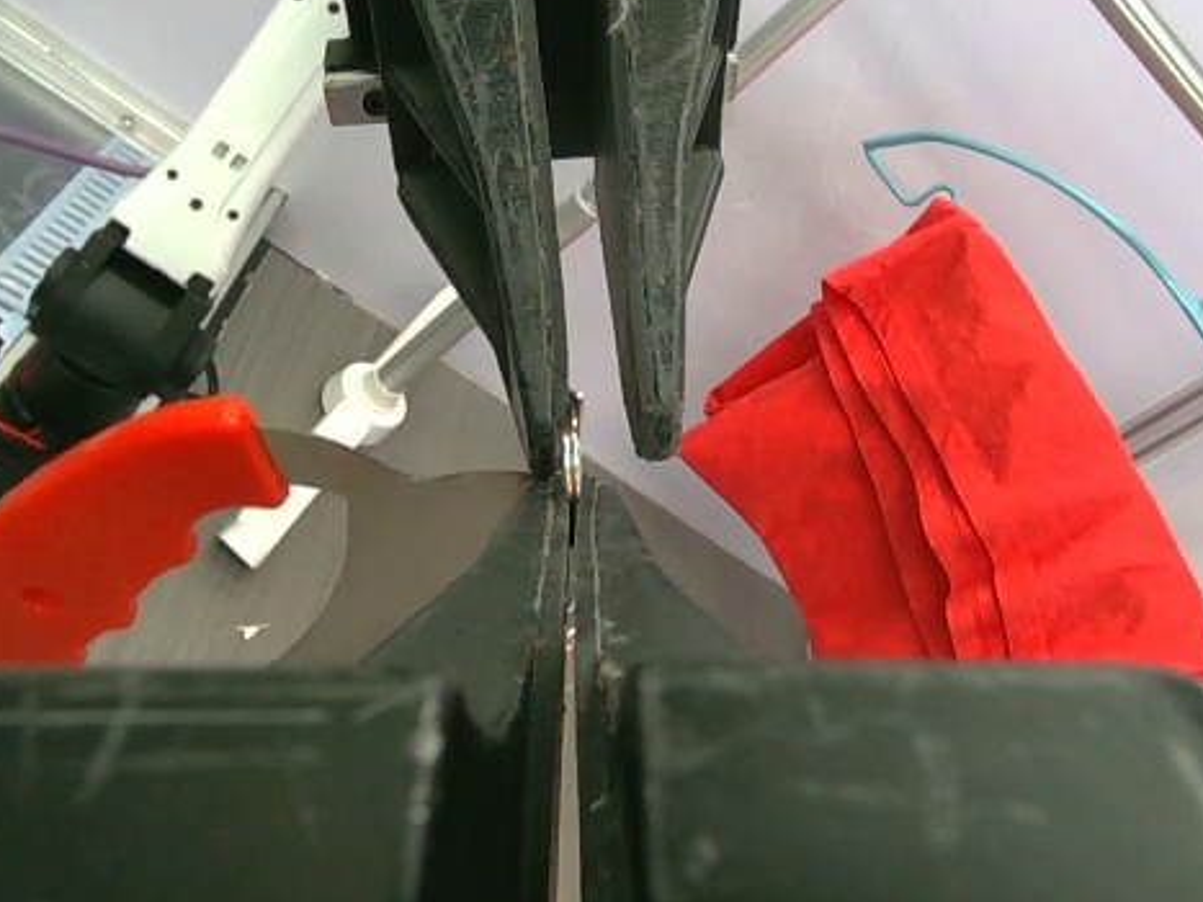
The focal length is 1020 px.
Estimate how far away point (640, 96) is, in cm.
13.6
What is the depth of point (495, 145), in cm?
13.6
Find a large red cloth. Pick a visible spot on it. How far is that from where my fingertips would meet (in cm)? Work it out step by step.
Where the fingertips would meet: pixel (571, 504), depth ≈ 14.9 cm
Large red cloth: pixel (964, 423), depth ≈ 64.6 cm
Forward = object depth - fingertip depth = 64.6 - 14.9 = 49.7 cm
Right of the fingertips ≈ 24.4 cm
Down from the fingertips ≈ 0.9 cm
Straight-line distance = √(forward² + right² + down²) = √(49.7² + 24.4² + 0.9²) = 55.4 cm
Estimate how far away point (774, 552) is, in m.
0.77
